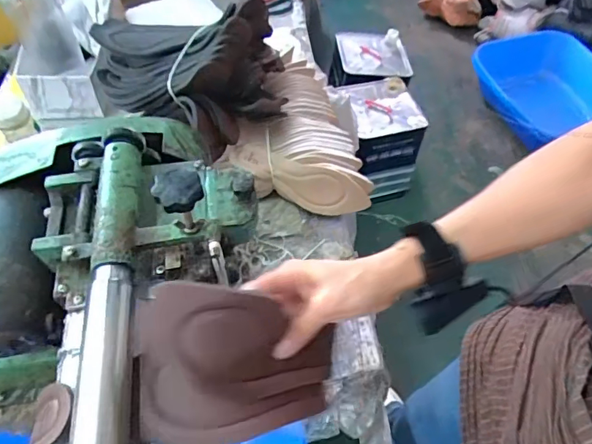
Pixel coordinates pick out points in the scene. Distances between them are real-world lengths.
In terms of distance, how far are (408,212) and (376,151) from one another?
26.9cm

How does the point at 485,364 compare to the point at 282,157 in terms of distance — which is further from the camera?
the point at 282,157

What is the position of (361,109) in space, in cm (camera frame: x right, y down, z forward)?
(19.0, -32.4, 133.6)

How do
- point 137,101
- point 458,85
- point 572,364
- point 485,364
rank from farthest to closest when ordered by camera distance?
point 458,85 > point 137,101 > point 485,364 > point 572,364

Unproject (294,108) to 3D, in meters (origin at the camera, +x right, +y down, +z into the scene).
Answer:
(0.000, -0.190, 0.782)

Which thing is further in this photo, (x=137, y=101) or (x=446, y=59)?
(x=446, y=59)

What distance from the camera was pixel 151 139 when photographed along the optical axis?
528 millimetres

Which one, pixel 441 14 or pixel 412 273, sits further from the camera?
pixel 441 14

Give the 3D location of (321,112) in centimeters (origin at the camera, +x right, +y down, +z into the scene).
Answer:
(4.6, -18.9, 80.6)

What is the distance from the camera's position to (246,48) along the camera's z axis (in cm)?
69.8

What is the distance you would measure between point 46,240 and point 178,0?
0.710 m

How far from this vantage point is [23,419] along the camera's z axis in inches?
23.29

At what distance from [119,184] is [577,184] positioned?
39.2cm

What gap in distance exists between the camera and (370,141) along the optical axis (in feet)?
4.309

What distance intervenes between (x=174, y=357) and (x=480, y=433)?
1.115 feet

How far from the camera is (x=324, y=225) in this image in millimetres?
736

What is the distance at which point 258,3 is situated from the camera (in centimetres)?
71.8

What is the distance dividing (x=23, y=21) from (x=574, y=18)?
1.793 metres

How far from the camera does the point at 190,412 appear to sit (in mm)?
357

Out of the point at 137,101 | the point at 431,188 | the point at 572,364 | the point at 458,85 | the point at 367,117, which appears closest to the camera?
the point at 572,364

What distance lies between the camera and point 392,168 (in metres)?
1.424

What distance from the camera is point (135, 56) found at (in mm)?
732

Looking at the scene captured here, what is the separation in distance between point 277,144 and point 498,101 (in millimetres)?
1267
